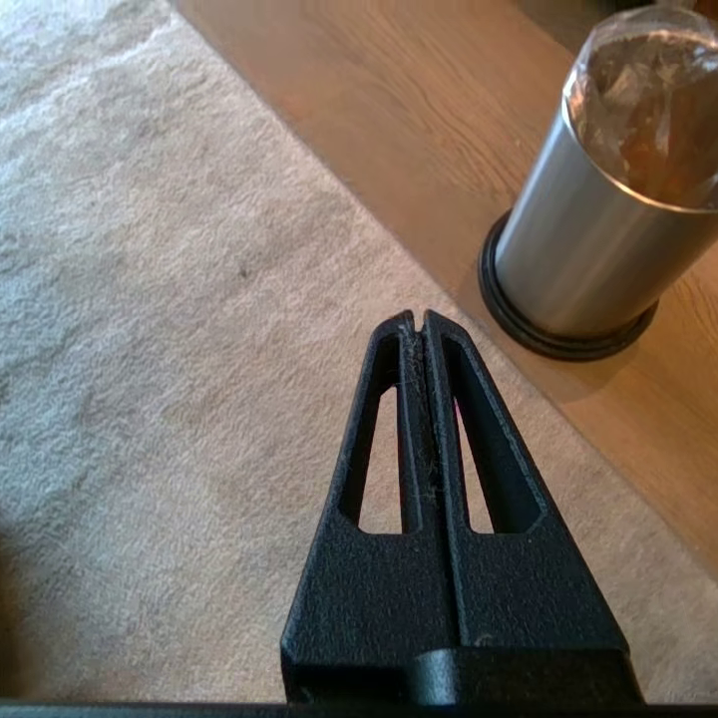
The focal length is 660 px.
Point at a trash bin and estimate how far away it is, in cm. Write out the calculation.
Position in the image: (683, 128)
Edge pixels: (557, 115), (703, 251)
Size in pixels = √((703 - 557)² + (251 - 115)²) = 200 px
Real size ≈ 18.0 cm
Depth = focal length × real size / size in pixels = 660 × 18.0 / 200 = 59.4 cm
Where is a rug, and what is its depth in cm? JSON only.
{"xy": [160, 277], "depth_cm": 82.0}
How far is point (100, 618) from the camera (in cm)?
68.3
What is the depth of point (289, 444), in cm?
75.1
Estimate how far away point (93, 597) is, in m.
0.690
